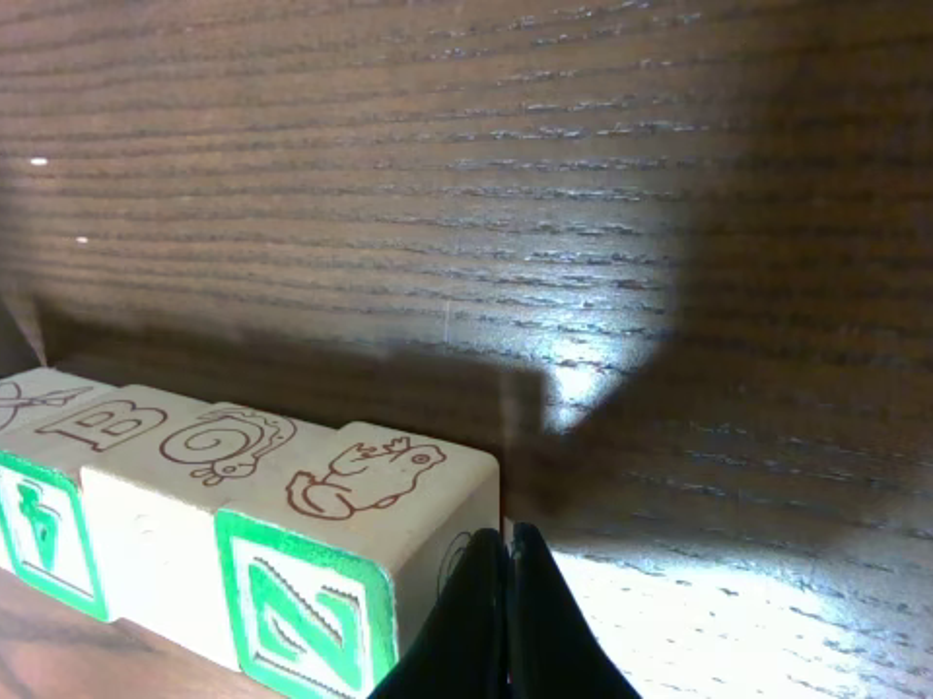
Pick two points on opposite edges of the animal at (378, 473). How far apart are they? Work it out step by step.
True size ≈ 2.4 cm
Endpoints: (289, 498), (444, 455)
Size in the image = √((444 − 289)² + (498 − 455)²) = 161 px
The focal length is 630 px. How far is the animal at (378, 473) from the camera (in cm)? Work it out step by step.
Distance from the camera = focal length × true size ÷ size in the image = 630 × 2.4 ÷ 161 = 9.4 cm
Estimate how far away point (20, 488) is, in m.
0.11
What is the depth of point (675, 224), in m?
0.08
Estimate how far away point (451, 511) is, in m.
0.09
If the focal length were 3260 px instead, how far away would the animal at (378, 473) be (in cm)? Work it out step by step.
Distance from the camera = focal length × true size ÷ size in the image = 3260 × 2.4 ÷ 161 = 48.6 cm
